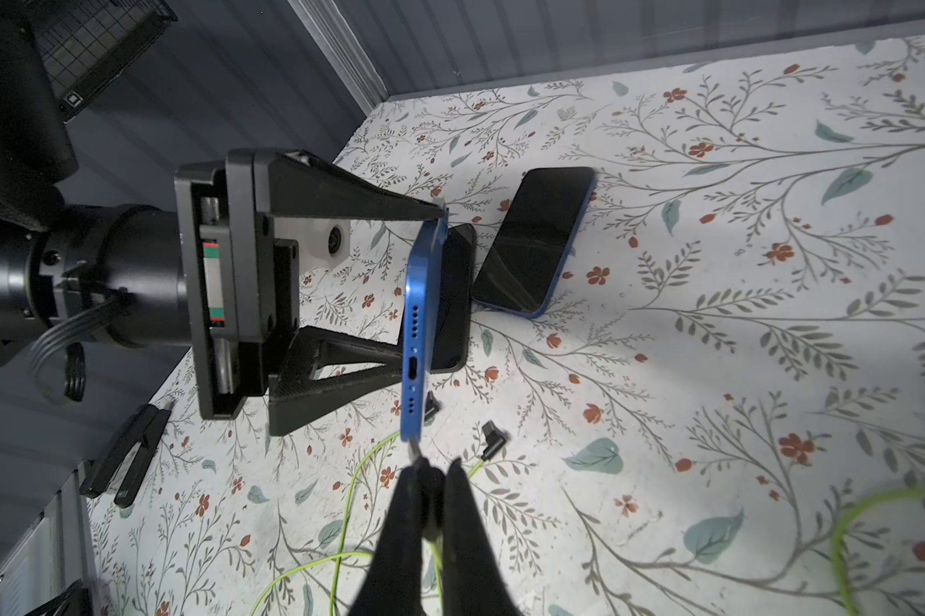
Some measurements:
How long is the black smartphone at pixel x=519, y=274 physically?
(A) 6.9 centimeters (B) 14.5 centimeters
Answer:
B
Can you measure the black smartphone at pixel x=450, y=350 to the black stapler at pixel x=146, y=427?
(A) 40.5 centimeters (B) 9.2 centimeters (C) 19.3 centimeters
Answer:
A
